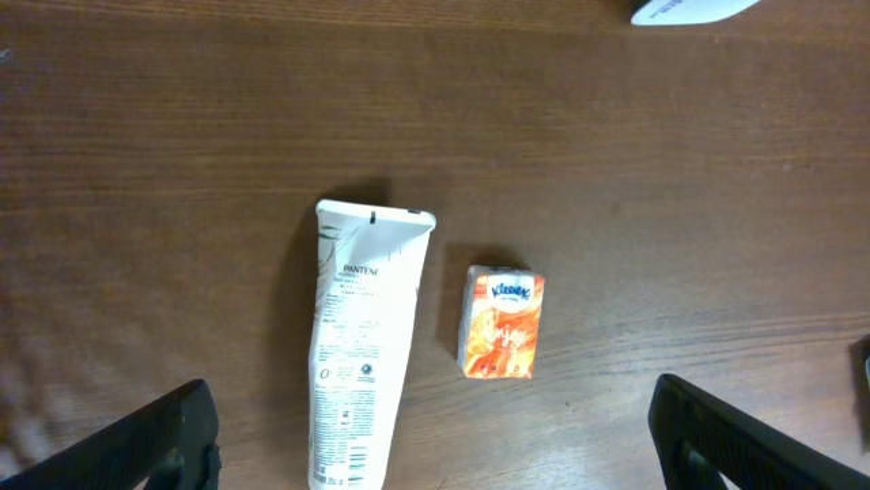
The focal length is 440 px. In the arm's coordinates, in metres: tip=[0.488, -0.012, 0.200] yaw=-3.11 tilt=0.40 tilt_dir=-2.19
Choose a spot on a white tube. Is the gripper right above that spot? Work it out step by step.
White tube: pixel (373, 238)
Going straight down, the gripper lands at: (360, 261)
Gap right in the image ≈ 0.008 m
Gap up in the image ≈ 0.013 m
Image right, in the arm's axes = (cos(yaw), sin(yaw)) = (cos(-3.11), sin(-3.11)) = (-1.000, -0.032)
Image up, in the arm's axes = (-sin(yaw), cos(yaw)) = (0.032, -1.000)
Move = gap right · image right + gap up · image up = 0.008 · (-1.000, -0.032) + 0.013 · (0.032, -1.000) = (-0.008, -0.013) m
Goal = tip + move = (0.488, -0.012) + (-0.008, -0.013) = (0.480, -0.025) m
Length of the move = √((-0.008)² + (-0.013)²) = 0.015 m
Lined up (within 0.02 m)? 0.015 < 0.02, so yes
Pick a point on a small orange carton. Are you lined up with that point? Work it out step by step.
Small orange carton: pixel (503, 290)
Going straight down, the gripper lands at: (360, 261)
Gap right in the image ≈ 0.096 m
Gap up in the image ≈ -0.024 m
Image right, in the arm's axes = (cos(yaw), sin(yaw)) = (cos(-3.11), sin(-3.11)) = (-1.000, -0.032)
Image up, in the arm's axes = (-sin(yaw), cos(yaw)) = (0.032, -1.000)
Move = gap right · image right + gap up · image up = 0.096 · (-1.000, -0.032) + (-0.024) · (0.032, -1.000) = (-0.097, 0.021) m
Goal = tip + move = (0.488, -0.012) + (-0.097, 0.021) = (0.391, 0.009) m
Length of the move = √((-0.097)² + 0.021²) = 0.099 m
Lined up (within 0.02 m)? 0.099 ≥ 0.02, so no
